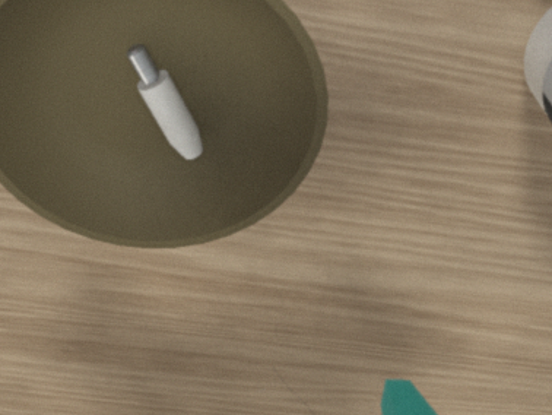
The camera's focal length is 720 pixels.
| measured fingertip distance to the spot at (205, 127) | 106 mm |
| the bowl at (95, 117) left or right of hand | Left |
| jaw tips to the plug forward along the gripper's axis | 95 mm |
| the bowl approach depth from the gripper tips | 105 mm |
